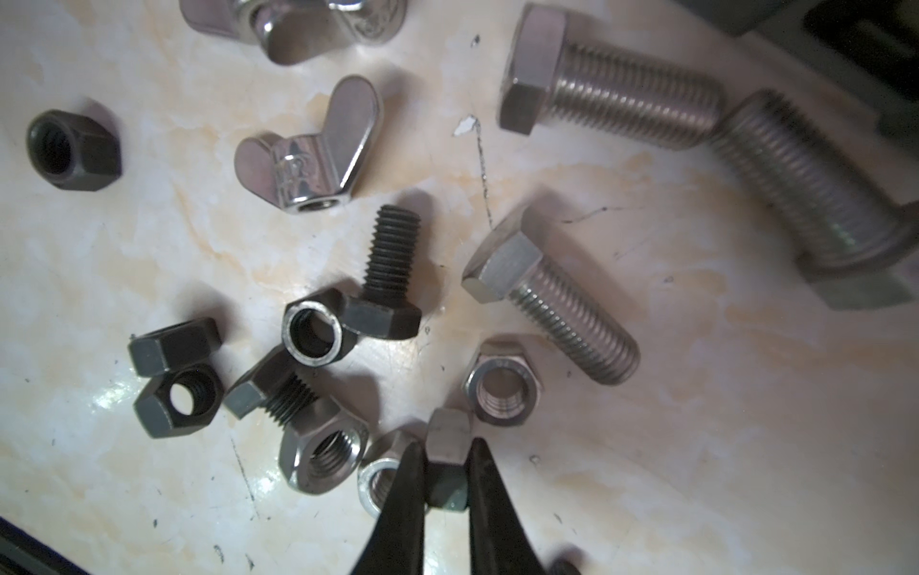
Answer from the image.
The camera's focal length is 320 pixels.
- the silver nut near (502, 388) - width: 21 millimetres
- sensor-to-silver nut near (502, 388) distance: 102 millimetres
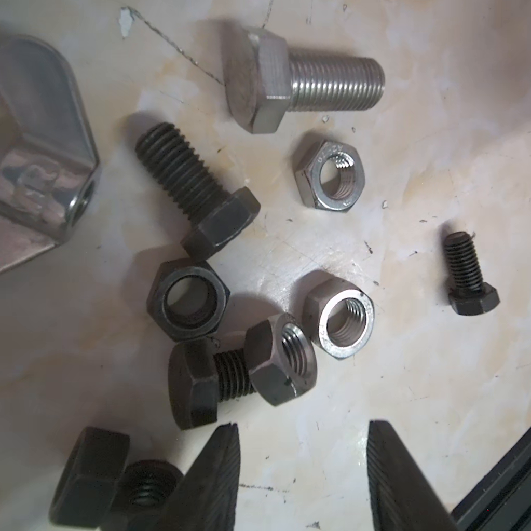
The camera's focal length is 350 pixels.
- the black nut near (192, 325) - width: 21 millimetres
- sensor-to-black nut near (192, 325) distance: 100 millimetres
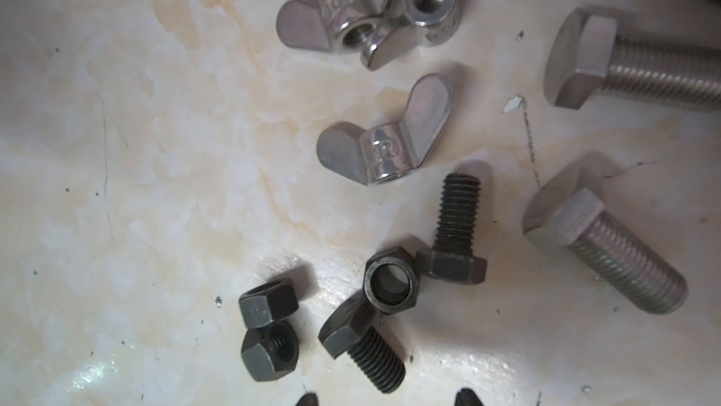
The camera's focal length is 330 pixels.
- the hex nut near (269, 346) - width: 22 millimetres
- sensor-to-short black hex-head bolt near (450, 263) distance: 107 millimetres
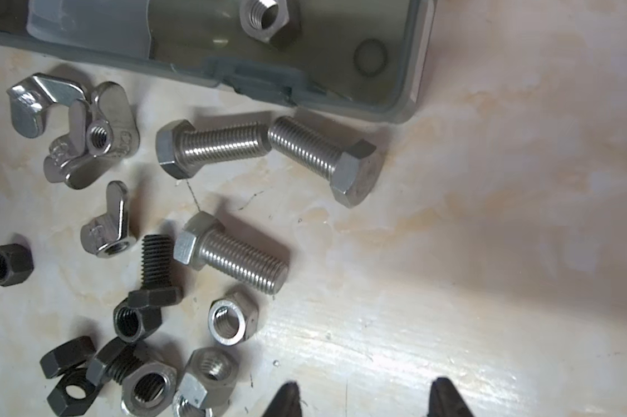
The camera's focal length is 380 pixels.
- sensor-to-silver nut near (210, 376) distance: 188 millimetres
